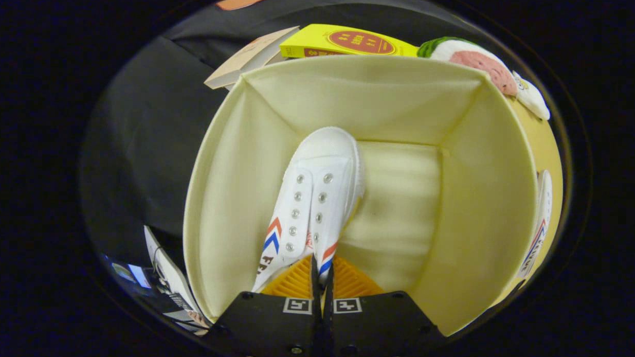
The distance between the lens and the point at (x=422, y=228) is 15.2 centimeters.
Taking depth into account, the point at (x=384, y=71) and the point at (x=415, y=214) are 16.5 centimeters apart.
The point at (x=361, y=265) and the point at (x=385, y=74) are 21.0 centimeters apart.
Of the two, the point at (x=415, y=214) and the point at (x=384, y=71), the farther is the point at (x=415, y=214).
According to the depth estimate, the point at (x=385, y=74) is 8.3 centimeters from the camera.
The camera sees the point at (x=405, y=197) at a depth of 16.9 centimeters.
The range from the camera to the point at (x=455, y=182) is 13.1 centimeters.
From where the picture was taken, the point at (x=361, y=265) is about 16.1 centimeters away.
